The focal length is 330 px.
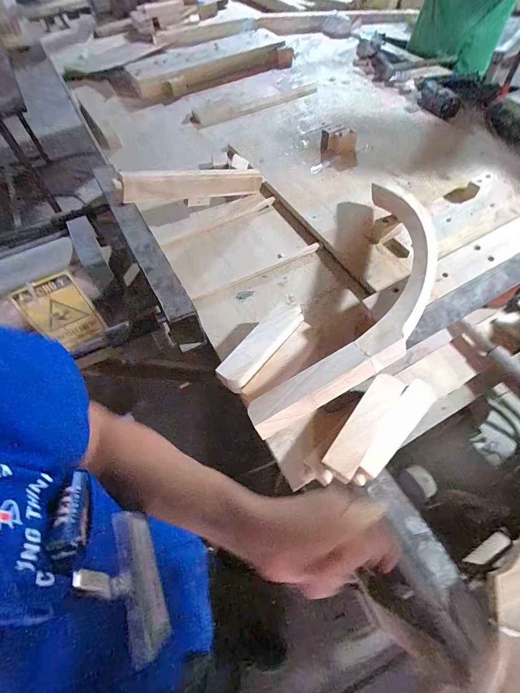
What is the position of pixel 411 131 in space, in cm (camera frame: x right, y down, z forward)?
(44.7, -63.4, 97.5)

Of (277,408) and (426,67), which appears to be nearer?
(277,408)

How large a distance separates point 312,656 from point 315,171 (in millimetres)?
981

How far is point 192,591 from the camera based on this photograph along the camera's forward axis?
1.440 ft

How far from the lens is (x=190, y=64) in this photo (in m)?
1.255

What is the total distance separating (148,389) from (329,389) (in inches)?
12.92

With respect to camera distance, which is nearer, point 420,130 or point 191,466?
point 191,466

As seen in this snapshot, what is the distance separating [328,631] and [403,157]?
3.502 ft

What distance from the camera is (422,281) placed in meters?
0.496

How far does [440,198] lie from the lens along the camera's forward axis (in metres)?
0.778

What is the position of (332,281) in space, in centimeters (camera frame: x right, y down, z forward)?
(15.4, -13.8, 70.5)

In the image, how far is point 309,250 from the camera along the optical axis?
0.742 m

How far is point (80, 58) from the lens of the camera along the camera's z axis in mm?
1700

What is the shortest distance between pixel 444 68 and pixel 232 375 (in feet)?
4.816

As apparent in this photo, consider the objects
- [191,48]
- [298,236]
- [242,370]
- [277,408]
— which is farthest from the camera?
[191,48]

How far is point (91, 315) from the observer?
25.48 inches

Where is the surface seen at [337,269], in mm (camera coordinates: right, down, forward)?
(167, -167, 714)

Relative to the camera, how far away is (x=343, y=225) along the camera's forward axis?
0.771m

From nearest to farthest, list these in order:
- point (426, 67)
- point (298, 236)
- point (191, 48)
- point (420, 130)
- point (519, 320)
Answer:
point (519, 320) < point (298, 236) < point (420, 130) < point (426, 67) < point (191, 48)

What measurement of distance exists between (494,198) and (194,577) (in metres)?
0.949

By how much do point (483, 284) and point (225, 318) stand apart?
18.03 inches

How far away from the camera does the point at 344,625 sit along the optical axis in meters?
0.453
